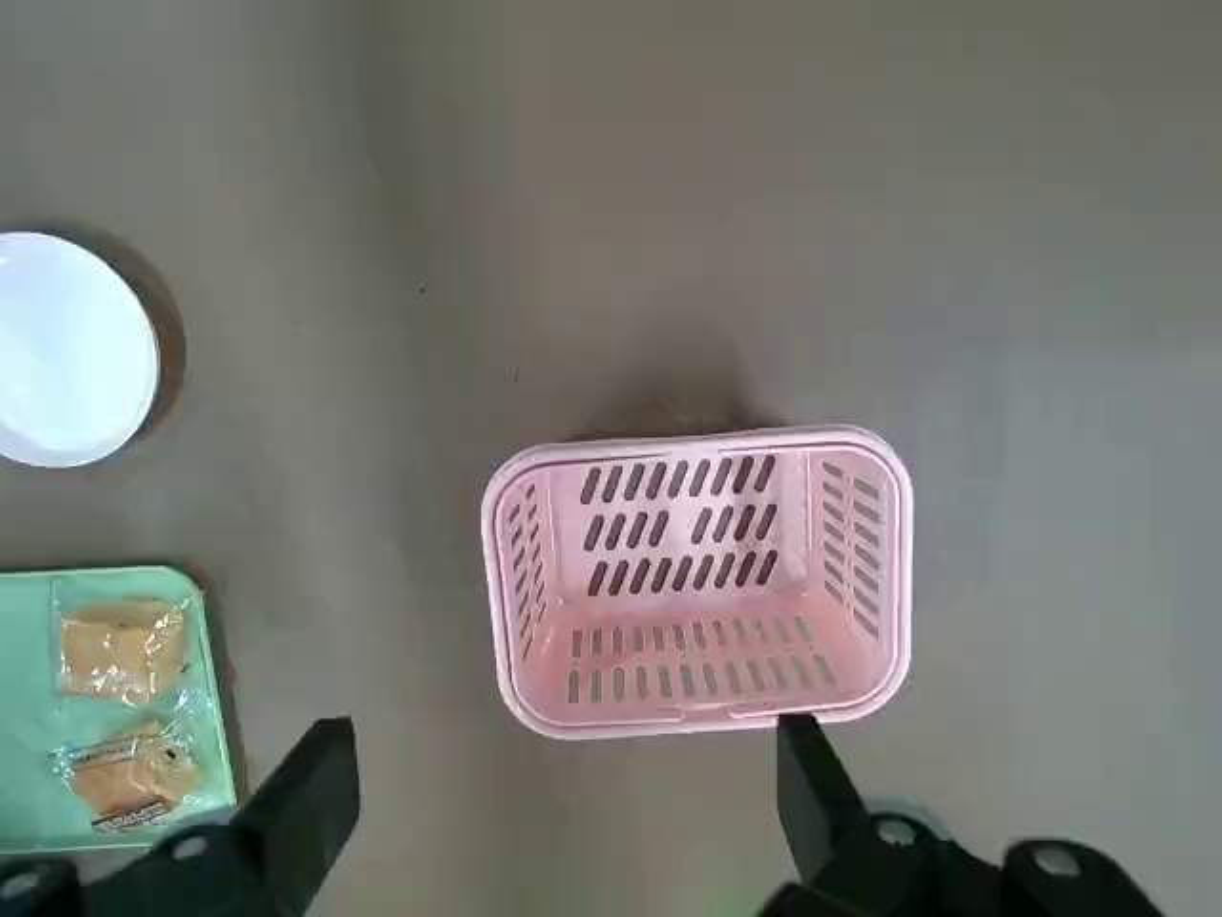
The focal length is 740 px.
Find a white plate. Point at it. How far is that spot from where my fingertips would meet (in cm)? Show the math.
Where the fingertips would meet: pixel (573, 721), depth ≈ 15.6 cm
White plate: pixel (79, 342), depth ≈ 58.6 cm
Forward = object depth - fingertip depth = 58.6 - 15.6 = 43.0 cm
Right of the fingertips ≈ -41.8 cm
Down from the fingertips ≈ -15.0 cm
Distance = √(forward² + right² + down²) = √(43.0² + (-41.8)² + (-15.0)²) = 61.8 cm
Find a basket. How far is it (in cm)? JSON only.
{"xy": [707, 583], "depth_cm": 62.7}
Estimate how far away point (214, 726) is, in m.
0.659
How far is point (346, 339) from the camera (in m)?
0.591
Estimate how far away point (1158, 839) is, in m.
0.675
